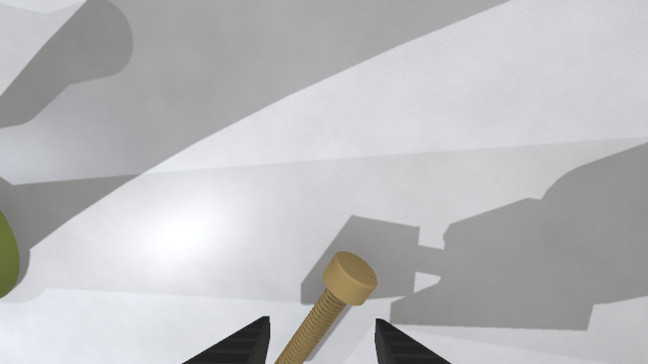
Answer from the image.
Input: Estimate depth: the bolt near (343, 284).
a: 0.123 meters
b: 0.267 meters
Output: a: 0.123 meters
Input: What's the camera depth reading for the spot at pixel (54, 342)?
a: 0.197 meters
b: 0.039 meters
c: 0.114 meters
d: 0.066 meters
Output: a: 0.197 meters
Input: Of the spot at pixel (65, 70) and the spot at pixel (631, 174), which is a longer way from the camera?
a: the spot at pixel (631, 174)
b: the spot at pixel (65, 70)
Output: b: the spot at pixel (65, 70)
